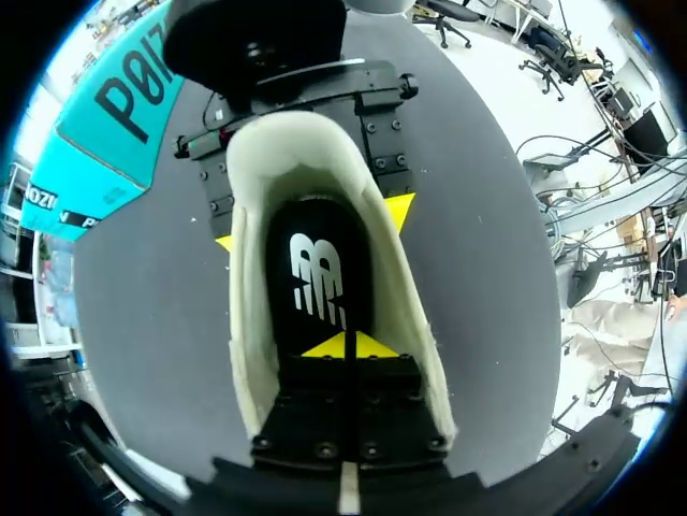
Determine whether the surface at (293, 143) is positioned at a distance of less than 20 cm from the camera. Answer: yes
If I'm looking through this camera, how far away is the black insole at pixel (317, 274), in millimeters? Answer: approximately 125 mm
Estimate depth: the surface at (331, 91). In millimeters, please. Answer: approximately 91 mm
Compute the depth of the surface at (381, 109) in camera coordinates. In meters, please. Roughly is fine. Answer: approximately 0.10 m
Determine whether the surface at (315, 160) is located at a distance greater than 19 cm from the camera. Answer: no
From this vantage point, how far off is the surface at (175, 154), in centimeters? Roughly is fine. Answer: approximately 10 cm
